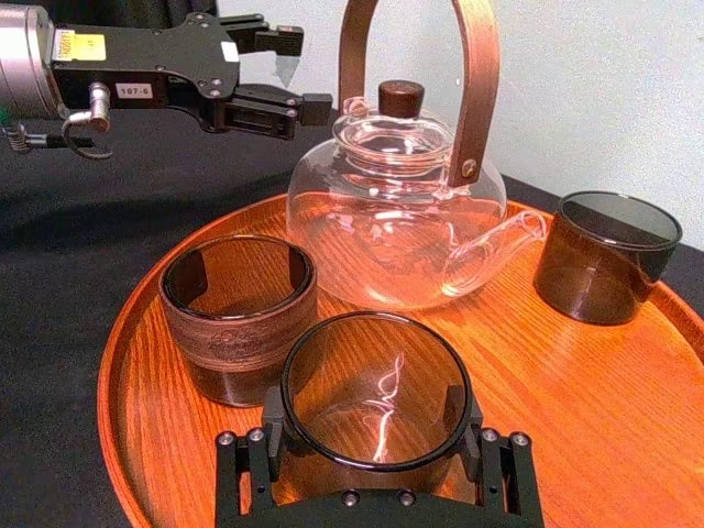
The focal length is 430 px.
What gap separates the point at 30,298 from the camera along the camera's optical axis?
282 mm

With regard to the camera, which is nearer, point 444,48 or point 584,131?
point 584,131

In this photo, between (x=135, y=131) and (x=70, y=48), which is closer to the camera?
(x=70, y=48)

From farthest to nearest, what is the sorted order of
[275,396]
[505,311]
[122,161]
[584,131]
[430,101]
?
[430,101], [122,161], [584,131], [505,311], [275,396]

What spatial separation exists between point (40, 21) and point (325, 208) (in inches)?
6.99

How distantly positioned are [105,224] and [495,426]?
13.27 inches

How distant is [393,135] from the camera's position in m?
0.250

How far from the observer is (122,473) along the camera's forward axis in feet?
0.551

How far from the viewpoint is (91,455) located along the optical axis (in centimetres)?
19.3

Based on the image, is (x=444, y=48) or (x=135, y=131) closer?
(x=444, y=48)

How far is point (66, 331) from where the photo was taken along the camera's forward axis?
258 mm

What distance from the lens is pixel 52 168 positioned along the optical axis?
453 millimetres

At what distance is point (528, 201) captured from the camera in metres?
0.413

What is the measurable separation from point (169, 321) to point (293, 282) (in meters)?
0.067

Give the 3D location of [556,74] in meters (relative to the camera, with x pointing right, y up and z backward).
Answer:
(0.186, 0.182, -0.397)

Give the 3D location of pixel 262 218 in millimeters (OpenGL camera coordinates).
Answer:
(-75, 43, -354)

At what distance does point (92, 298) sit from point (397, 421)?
21.8 cm

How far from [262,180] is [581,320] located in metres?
0.314

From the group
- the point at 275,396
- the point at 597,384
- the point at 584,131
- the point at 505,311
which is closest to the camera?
the point at 275,396

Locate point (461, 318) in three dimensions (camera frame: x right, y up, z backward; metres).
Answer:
(0.066, -0.030, -0.269)

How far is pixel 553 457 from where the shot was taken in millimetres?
194

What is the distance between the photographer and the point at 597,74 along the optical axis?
0.370m

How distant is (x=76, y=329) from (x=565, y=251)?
299 millimetres
